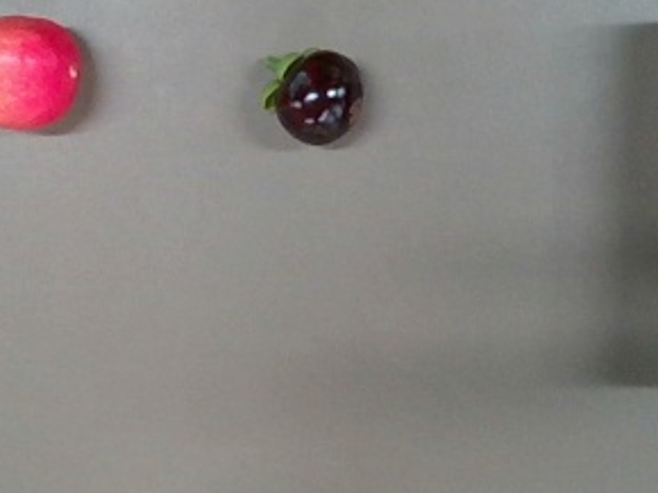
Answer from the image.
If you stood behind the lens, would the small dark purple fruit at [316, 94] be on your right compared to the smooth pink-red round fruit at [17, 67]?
yes
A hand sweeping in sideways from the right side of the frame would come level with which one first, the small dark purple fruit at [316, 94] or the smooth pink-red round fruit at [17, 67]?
the small dark purple fruit
